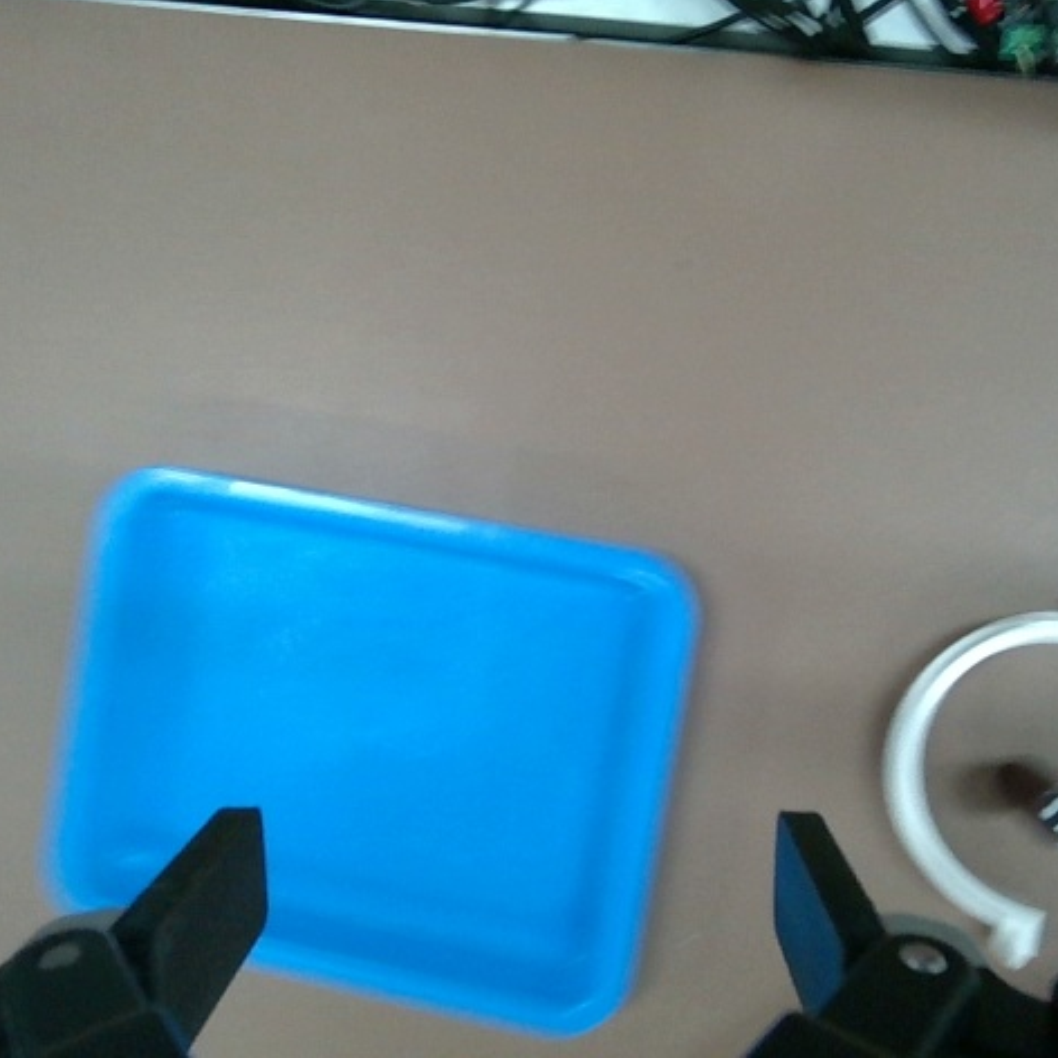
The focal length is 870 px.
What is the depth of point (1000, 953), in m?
0.467
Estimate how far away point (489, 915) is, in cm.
49.4
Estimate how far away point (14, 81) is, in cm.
50.4
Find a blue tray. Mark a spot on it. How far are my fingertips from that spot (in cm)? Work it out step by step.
Where the fingertips would meet: pixel (519, 858), depth ≈ 16.4 cm
Blue tray: pixel (440, 698), depth ≈ 49.2 cm
Ahead = object depth − fingertip depth = 49.2 − 16.4 = 32.8 cm
Right of the fingertips ≈ -6.5 cm
Down from the fingertips ≈ 3.3 cm
Distance = √(ahead² + right² + down²) = √(32.8² + (-6.5)² + 3.3²) = 33.6 cm
